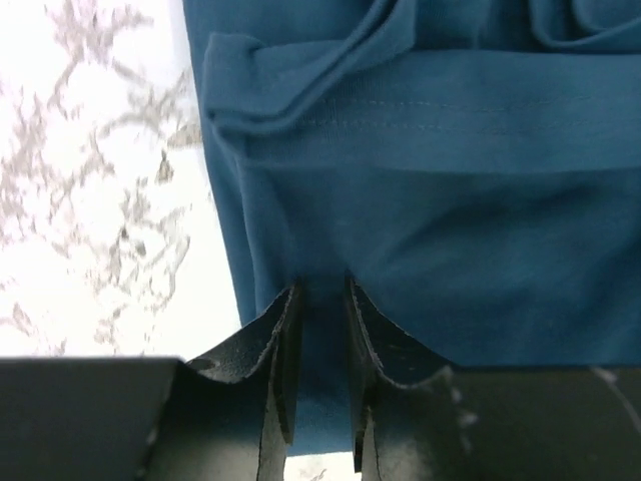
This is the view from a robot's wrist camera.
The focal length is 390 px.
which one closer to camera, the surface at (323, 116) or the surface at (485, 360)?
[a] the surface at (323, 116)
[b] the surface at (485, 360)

a

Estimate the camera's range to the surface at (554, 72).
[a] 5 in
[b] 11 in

a

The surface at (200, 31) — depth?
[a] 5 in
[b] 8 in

a

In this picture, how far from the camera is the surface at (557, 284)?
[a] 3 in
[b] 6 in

b

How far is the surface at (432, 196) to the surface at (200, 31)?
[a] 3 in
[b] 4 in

b

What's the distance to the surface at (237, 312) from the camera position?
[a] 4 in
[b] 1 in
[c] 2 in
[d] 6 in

d

